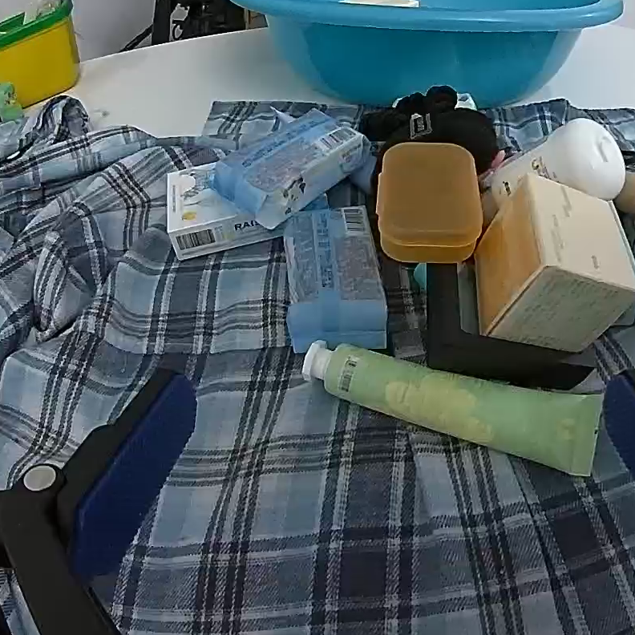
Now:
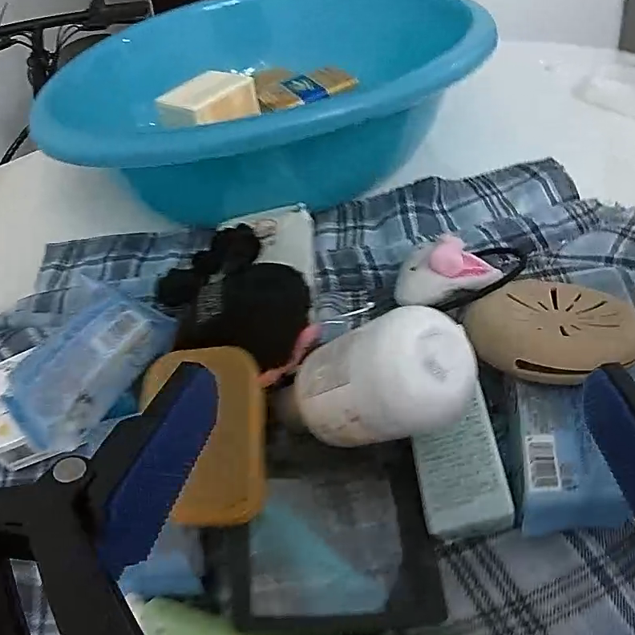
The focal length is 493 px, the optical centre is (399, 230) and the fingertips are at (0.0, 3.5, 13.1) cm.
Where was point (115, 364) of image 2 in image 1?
[331, 162]
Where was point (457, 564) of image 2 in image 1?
[590, 346]
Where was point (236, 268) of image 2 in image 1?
[443, 108]
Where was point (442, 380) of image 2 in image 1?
[609, 165]
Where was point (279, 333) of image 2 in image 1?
[481, 150]
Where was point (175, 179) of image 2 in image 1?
[361, 51]
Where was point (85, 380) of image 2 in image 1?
[304, 168]
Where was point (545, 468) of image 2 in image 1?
out of view
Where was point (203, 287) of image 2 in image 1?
[410, 119]
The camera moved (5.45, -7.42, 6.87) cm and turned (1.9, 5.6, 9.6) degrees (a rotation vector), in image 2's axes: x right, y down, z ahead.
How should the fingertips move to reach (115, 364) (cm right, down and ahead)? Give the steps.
In image 1: (331, 162)
Lens distortion: too large to triangulate
Depth ~ 17.4 cm
Right of the camera ~ -11.7 cm
Down from the camera ~ 5.6 cm
From the fingertips = (right, down, depth) - fingertips = (-11.7, 5.6, 17.4) - (0.0, 3.5, 13.1) = (-11.7, 2.1, 4.3) cm
Between the fingers? no
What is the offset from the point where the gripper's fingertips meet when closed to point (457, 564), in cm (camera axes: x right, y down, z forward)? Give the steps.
In image 1: (590, 346)
Lens distortion: too large to triangulate
Depth ~ 15.0 cm
Right of the camera ~ 2.1 cm
Down from the camera ~ 12.3 cm
From the fingertips = (right, down, depth) - fingertips = (2.1, 12.3, 15.0) - (0.0, 3.5, 13.1) = (2.1, 8.8, 1.9) cm
Between the fingers? no
